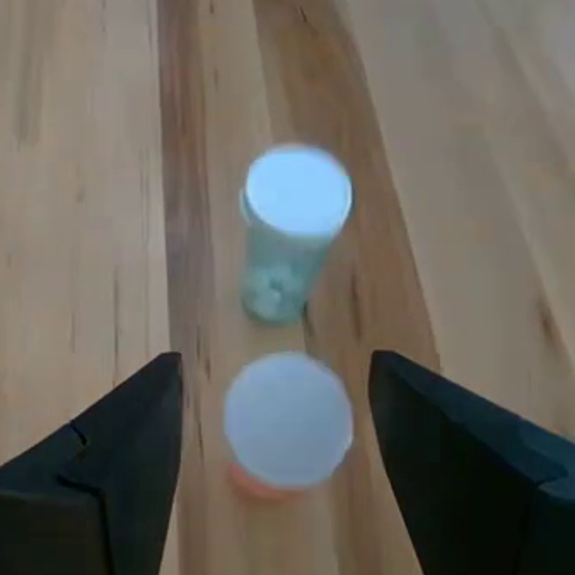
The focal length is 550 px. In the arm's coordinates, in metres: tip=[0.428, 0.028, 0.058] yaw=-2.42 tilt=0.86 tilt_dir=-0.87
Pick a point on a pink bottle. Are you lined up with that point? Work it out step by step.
Pink bottle: at (287, 422)
Spot straight below the gripper: (283, 381)
Error right in the picture: about 0.001 m
Error up in the picture: about -0.008 m
Picture right, in the arm's axes = (cos(yaw), sin(yaw)) = (cos(-2.42), sin(-2.42)) = (-0.751, -0.661)
Picture up, in the arm's axes = (-sin(yaw), cos(yaw)) = (0.661, -0.751)
Move = error right * picture right + error up * picture up = 0.001 * (-0.751, -0.661) + (-0.008) * (0.661, -0.751) = (-0.006, 0.005) m
Goal = tip + move = (0.428, 0.028) + (-0.006, 0.005) = (0.422, 0.033) m
Length of the move = sqrt((-0.006)^2 + 0.005^2) = 0.008 m
Lined up (within 0.02 m)? 0.008 < 0.02, so yes
